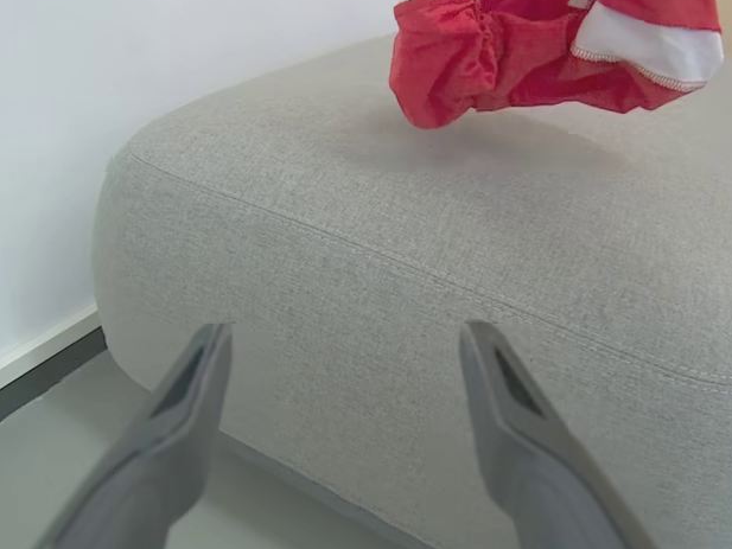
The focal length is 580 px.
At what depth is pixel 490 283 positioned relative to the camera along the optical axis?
36.1 centimetres

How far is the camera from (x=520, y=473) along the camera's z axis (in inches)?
3.67

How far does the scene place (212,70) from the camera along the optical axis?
0.690m

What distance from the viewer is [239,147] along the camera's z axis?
0.434 meters

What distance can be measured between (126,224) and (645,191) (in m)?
0.390

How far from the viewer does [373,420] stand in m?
0.401

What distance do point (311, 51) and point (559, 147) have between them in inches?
20.34

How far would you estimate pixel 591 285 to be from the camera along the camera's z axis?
0.354 m

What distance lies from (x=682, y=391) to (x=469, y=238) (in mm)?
150

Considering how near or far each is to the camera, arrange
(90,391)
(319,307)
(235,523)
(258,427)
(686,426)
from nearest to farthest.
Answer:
(686,426), (319,307), (258,427), (235,523), (90,391)

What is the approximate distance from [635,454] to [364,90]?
35.7cm

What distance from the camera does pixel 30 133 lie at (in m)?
0.502

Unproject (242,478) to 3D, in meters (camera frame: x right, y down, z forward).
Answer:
(-0.123, 0.206, 0.573)

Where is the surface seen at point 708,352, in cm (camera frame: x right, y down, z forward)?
(19.5, 4.5, 33.4)

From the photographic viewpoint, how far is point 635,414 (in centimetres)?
33.3

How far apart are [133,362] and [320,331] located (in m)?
0.211

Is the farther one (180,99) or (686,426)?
(180,99)

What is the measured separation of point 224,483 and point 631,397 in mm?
395

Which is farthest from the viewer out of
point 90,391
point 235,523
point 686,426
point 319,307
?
point 90,391

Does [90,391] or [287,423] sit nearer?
[287,423]

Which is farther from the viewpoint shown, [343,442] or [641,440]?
[343,442]

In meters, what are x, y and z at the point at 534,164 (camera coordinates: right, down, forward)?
(0.125, -0.081, 0.436)

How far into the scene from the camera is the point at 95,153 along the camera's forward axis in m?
0.578
